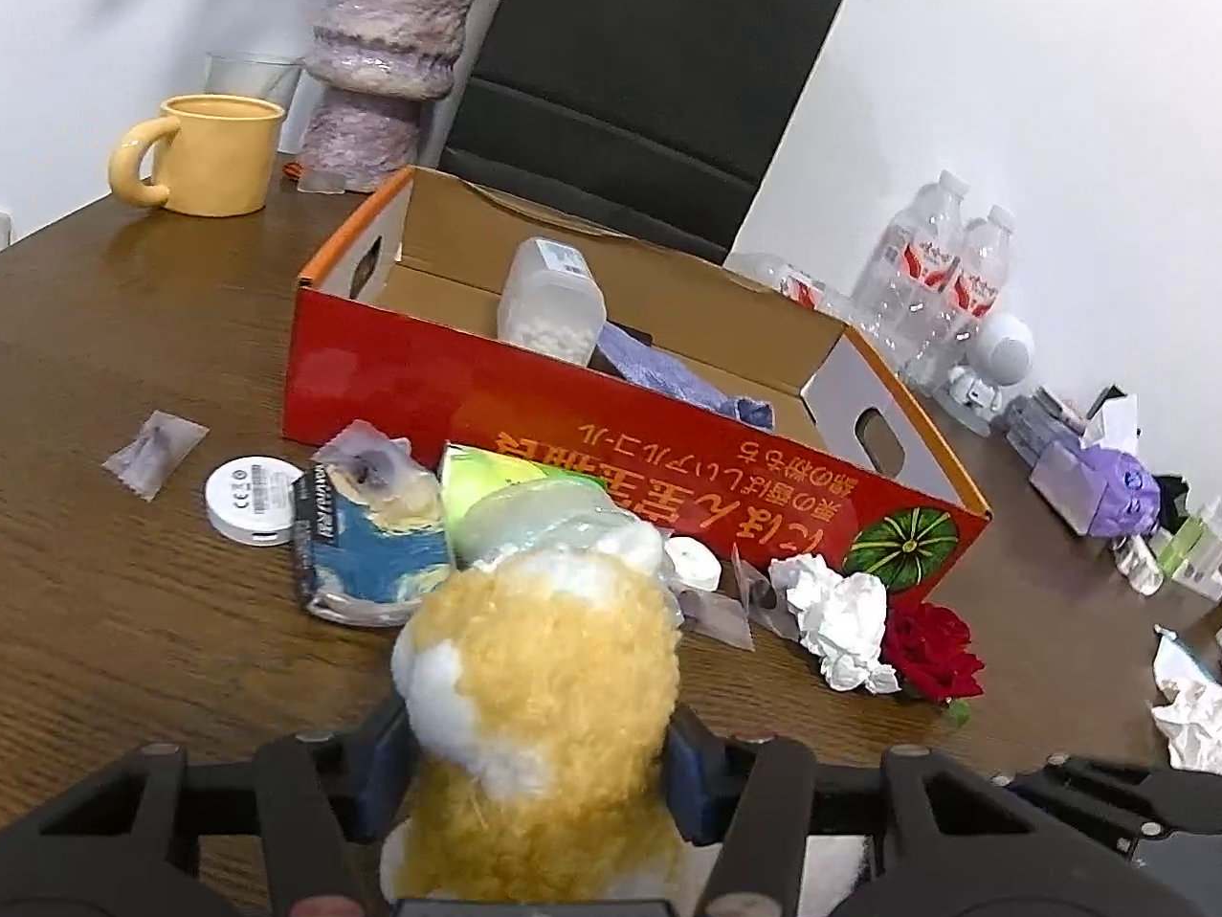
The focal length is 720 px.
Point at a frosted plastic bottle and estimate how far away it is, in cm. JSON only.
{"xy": [550, 301], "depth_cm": 34.6}
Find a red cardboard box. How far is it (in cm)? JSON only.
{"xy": [858, 481], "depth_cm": 28.5}
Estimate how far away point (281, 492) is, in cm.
24.8
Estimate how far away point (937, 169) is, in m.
0.581
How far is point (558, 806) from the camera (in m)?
0.113
